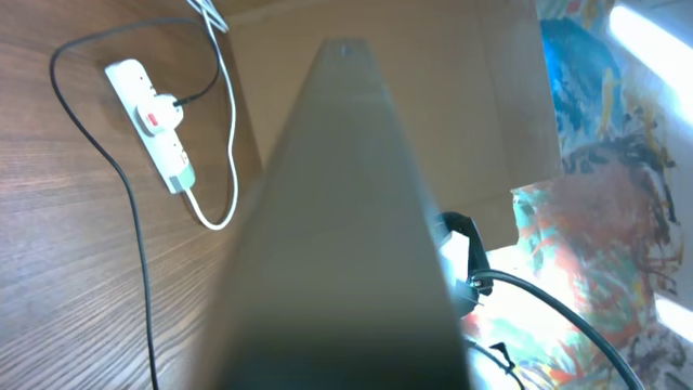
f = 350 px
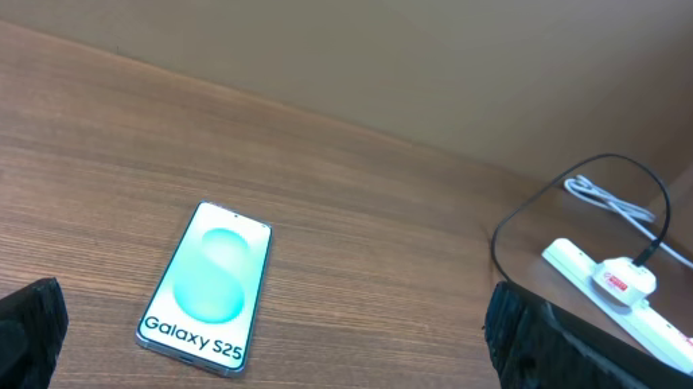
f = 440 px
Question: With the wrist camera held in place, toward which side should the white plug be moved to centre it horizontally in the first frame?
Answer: right

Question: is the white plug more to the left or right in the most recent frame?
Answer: right

